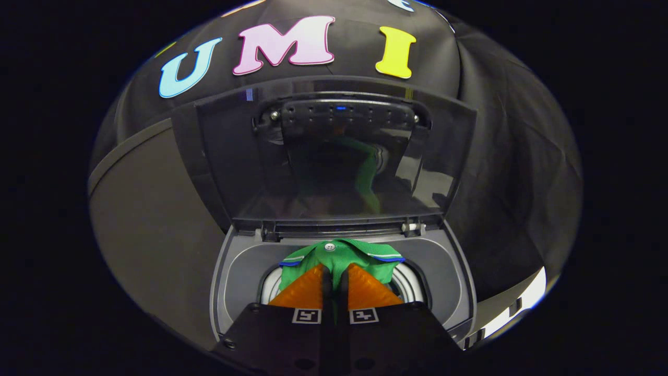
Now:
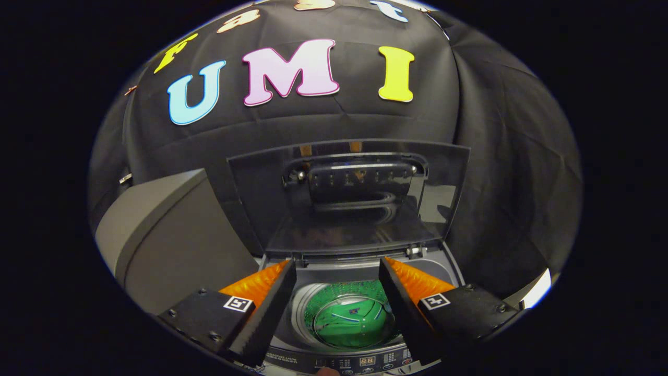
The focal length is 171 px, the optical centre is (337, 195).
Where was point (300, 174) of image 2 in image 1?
[274, 113]
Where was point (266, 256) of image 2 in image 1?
[234, 226]
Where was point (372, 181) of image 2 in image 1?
[363, 124]
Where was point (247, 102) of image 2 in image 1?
[236, 72]
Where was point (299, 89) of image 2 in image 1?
[292, 58]
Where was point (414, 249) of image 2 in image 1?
[411, 225]
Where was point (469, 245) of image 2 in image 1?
[462, 233]
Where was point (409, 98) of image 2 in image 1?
[407, 75]
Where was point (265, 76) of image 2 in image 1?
[258, 47]
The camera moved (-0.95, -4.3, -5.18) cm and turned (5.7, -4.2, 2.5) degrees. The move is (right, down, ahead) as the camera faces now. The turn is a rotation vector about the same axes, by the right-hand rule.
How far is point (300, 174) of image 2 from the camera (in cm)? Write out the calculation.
Same point in image 1: (274, 113)
Lens distortion: too large to triangulate
Depth by eye ≈ 21.2 cm
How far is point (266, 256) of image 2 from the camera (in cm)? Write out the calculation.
Same point in image 1: (234, 226)
Lens distortion: too large to triangulate
Depth by eye ≈ 30.5 cm
